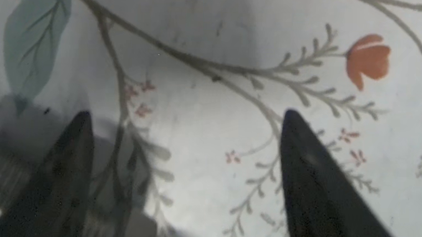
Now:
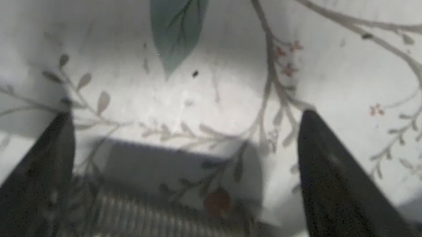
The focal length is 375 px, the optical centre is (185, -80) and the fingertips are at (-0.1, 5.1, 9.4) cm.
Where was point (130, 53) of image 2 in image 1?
out of view
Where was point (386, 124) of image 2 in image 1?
[243, 173]
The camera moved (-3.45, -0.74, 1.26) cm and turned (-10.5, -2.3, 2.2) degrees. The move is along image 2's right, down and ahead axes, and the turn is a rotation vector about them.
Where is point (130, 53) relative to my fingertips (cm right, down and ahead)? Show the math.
Same point in image 1: out of view, so can't triangulate
Estimated depth ≈ 9.4 cm
Right of the camera ≈ -1.4 cm
Down from the camera ≈ 3.1 cm
Offset = (right, down, depth) − fingertips = (-1.4, 3.1, 9.4) − (-0.1, 5.1, 9.4) = (-1.3, -2.0, 0.0) cm
Between the fingers? maybe
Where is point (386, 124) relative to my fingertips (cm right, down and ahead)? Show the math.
Same point in image 1: (243, 173)
Lens distortion: small
Corrected for the turn = (243, 173) rotated by (10.5, 2.3, -2.2) degrees = (260, 82)
Shift in x = 260 − 386 = -126 px
Pixels from centre = 260 − 185 = 75 px
Depth = (focal length × move right − pixels from centre × move ahead) / shift = (375 × (-3.45) − 75 × 1.26) / (-126) = (-1293.75 − 94.5) / (-126) = -1388.25 / (-126) = 11.0 cm
Right of the camera ≈ 5.9 cm
Down from the camera ≈ 5.6 cm
Offset = (right, down, depth) − fingertips = (5.9, 5.6, 11.0) − (-0.1, 5.1, 9.4) = (6.0, 0.5, 1.6) cm
Between the fingers? no
